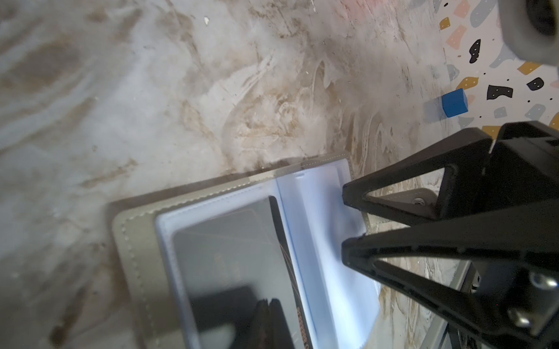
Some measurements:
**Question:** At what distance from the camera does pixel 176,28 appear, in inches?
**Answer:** 4.1 in

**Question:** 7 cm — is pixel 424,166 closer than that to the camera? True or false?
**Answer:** false

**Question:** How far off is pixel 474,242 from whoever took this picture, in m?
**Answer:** 0.083 m

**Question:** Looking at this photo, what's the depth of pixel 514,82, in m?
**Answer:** 0.511 m

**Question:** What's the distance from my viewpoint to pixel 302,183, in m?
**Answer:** 0.126 m

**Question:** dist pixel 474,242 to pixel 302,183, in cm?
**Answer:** 7.4 cm

